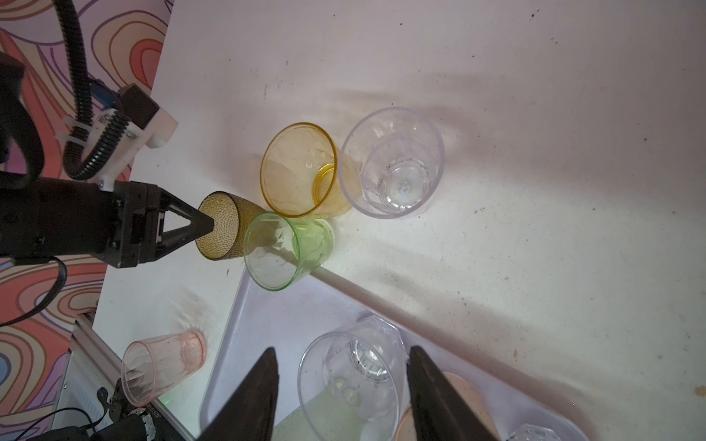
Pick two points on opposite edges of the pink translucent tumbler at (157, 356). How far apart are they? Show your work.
True size ~ 7.0 cm
Opposite edges: (147, 339), (175, 384)
Size in the image = sqrt((175 - 147)**2 + (384 - 339)**2) = 53 px
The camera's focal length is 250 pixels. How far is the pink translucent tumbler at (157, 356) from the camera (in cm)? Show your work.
Distance from the camera = focal length * true size / size in the image = 250 * 7.0 / 53 = 33.0 cm
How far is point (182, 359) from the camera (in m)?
0.347
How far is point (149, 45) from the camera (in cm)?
51.5
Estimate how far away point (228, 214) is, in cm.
28.1
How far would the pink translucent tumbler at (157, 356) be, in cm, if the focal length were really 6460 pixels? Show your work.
Distance from the camera = focal length * true size / size in the image = 6460 * 7.0 / 53 = 853.2 cm
